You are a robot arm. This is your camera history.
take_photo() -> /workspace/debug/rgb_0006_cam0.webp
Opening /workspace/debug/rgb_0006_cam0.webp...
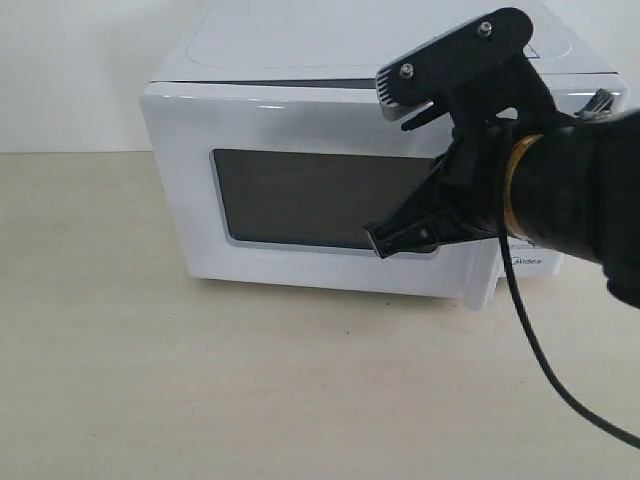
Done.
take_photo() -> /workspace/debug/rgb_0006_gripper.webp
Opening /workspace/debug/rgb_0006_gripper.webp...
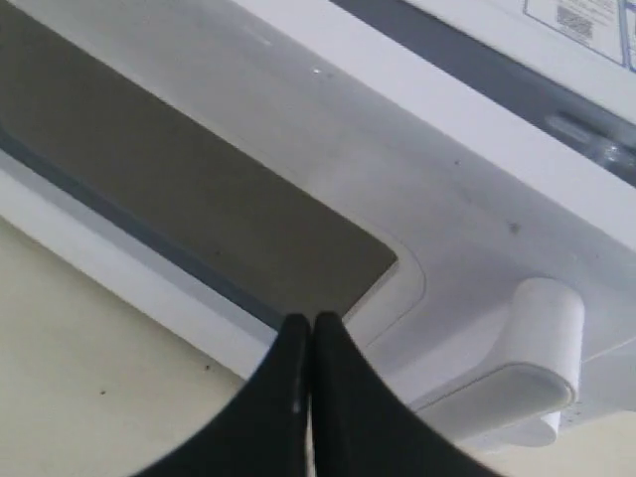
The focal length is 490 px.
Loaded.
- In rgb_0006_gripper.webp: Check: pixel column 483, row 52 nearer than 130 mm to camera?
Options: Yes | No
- No
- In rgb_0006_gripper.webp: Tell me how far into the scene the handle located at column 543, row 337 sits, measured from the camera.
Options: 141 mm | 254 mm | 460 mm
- 141 mm
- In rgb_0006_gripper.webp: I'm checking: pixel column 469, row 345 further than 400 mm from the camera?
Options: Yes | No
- No
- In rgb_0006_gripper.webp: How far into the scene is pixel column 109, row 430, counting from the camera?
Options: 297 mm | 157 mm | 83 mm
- 297 mm
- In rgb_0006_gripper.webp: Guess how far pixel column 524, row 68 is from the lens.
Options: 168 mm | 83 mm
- 168 mm
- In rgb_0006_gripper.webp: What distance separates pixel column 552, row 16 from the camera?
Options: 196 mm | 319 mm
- 196 mm
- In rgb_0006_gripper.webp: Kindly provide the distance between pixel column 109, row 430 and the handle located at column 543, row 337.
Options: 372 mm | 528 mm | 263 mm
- 263 mm
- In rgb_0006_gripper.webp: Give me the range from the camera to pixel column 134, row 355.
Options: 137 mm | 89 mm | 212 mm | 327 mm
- 327 mm
